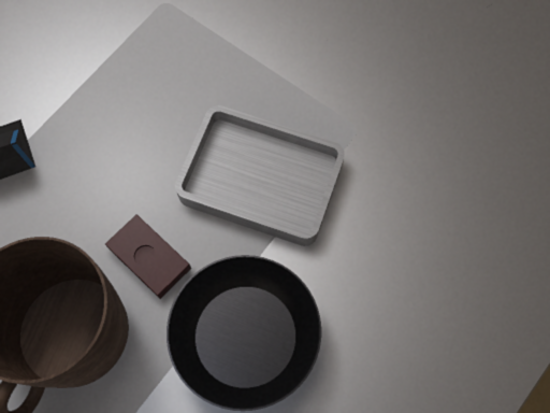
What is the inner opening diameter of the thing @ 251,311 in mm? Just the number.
112
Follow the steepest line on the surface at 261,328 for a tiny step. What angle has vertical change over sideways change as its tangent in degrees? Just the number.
0
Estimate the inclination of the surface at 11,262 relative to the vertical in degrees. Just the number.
2
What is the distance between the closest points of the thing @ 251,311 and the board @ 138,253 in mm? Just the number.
20
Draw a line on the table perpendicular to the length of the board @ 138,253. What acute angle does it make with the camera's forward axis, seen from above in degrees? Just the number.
43
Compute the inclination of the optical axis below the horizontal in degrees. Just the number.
70
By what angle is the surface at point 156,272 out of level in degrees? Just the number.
0
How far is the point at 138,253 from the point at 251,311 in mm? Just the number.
104
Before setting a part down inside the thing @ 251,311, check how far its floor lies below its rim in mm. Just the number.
28
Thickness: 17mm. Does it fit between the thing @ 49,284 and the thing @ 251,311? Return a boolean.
True
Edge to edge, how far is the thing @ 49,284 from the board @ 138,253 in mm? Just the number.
20
